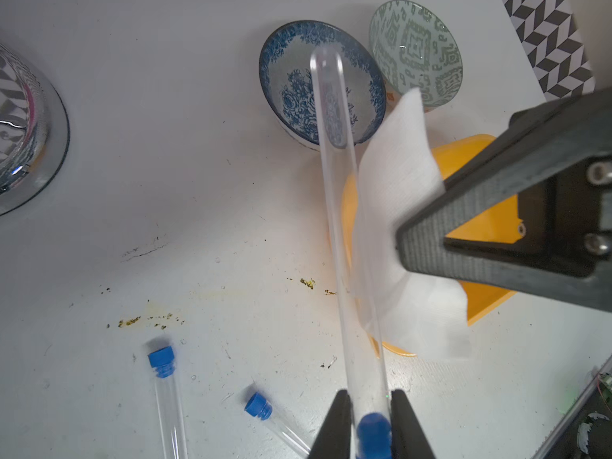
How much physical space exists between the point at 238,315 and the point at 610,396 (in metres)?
0.56

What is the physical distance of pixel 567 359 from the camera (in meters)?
0.33

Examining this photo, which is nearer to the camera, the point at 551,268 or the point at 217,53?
the point at 551,268

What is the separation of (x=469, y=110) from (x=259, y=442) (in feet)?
1.54

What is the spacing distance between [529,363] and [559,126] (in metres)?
0.39

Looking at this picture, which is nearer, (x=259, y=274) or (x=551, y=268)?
(x=551, y=268)

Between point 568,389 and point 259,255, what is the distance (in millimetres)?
468

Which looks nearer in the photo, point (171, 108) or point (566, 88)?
point (171, 108)

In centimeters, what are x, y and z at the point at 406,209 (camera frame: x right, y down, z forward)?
(3.5, -0.6, 8.8)

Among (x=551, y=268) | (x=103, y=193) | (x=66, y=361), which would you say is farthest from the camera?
(x=103, y=193)

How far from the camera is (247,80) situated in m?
0.31

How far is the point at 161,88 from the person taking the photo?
0.957 feet

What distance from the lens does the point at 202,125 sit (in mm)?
292

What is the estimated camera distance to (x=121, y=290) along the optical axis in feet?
0.83

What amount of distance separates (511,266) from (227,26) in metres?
0.36

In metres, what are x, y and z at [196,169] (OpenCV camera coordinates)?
(-0.102, -0.053, 0.282)

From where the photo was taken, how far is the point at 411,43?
33.1 centimetres

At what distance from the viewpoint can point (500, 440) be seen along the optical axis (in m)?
0.29

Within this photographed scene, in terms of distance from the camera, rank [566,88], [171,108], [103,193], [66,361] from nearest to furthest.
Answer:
1. [66,361]
2. [103,193]
3. [171,108]
4. [566,88]

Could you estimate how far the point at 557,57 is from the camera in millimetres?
408

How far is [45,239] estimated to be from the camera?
0.824 ft

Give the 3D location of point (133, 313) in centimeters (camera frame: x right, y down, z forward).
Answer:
(-14.1, 6.7, 25.0)

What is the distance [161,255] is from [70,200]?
0.08 meters
